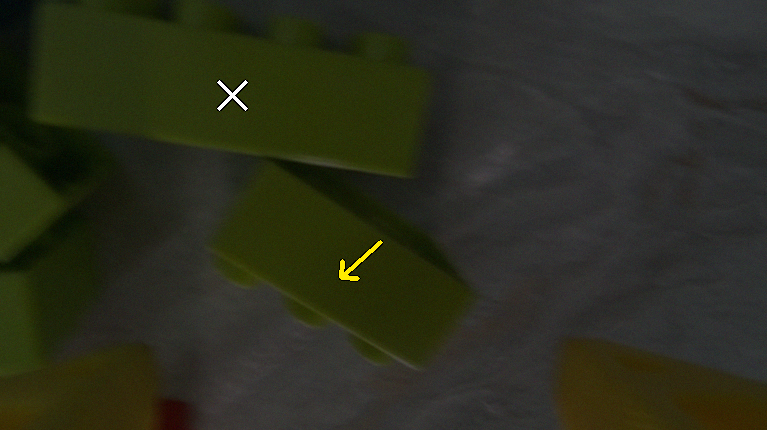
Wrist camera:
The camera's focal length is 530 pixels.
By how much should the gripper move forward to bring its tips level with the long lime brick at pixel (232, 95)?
About 1.7cm, forward only.
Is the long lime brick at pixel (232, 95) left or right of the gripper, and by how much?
That's 2.1cm to the left.
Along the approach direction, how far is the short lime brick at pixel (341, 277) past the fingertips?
1.3cm in the pointing direction.
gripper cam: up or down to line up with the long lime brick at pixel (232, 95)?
Needs to go up.
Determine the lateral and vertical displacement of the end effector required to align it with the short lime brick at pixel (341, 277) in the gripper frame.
About 0.3cm to the left and 1.0cm up.
